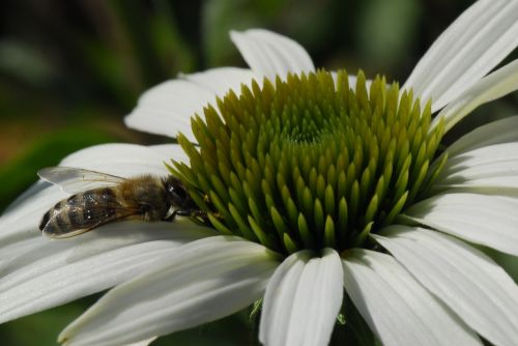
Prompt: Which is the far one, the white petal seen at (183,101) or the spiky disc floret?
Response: white petal

